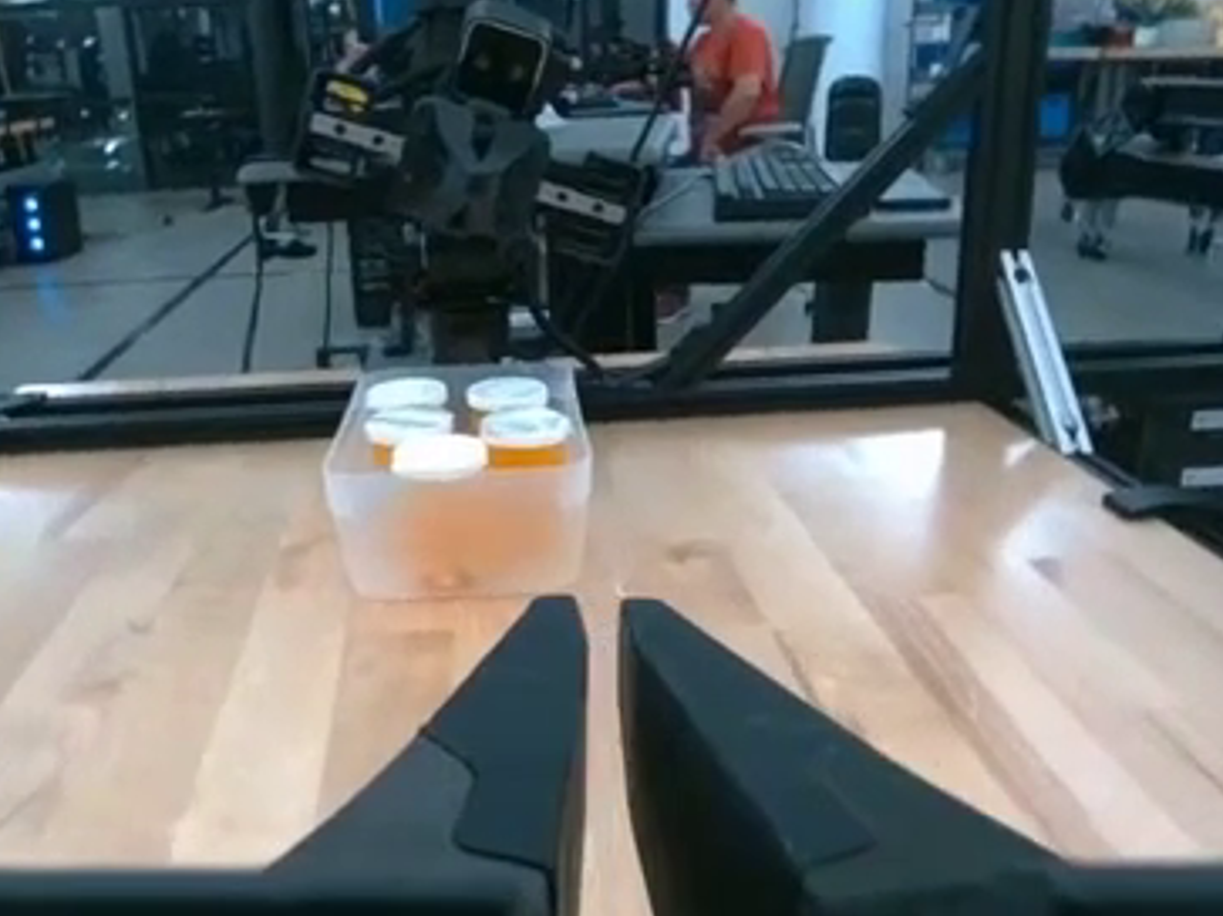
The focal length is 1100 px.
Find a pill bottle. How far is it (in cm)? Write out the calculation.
Pixel: (520, 432)
Endpoints: (483, 437), (567, 437)
Span in the image = 567 - 483 = 84 px
Real span ≈ 4.1 cm
Distance from the camera = focal length · real span / span in the image = 1100 · 4.1 / 84 = 53.7 cm
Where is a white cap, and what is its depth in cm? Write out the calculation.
Pixel: (446, 456)
Endpoints: (392, 458), (486, 458)
Span in the image = 486 - 392 = 94 px
Real span ≈ 4.4 cm
Distance from the camera = focal length · real span / span in the image = 1100 · 4.4 / 94 = 51.5 cm
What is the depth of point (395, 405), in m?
0.59
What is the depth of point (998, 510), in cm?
58.7
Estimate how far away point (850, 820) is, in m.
0.06
